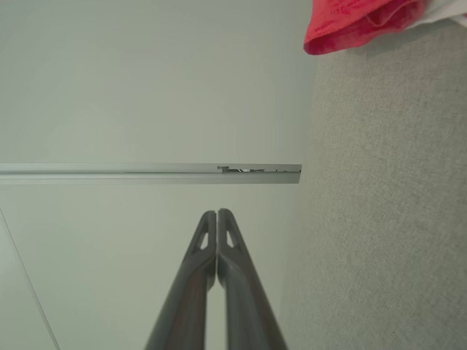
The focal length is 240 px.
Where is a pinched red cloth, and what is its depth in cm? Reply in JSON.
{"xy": [348, 21], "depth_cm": 15.6}
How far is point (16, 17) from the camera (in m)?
0.589
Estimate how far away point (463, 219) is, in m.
0.128
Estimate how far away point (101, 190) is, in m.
0.782
